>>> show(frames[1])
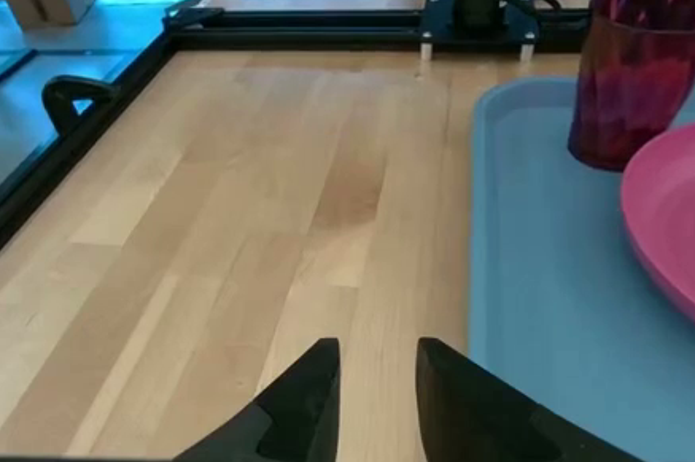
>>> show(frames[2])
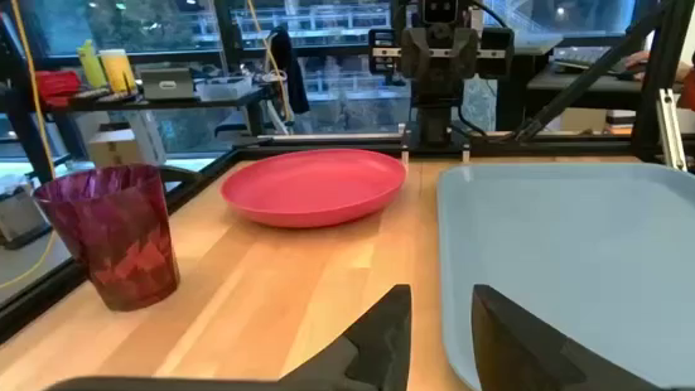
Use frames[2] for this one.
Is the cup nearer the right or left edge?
left
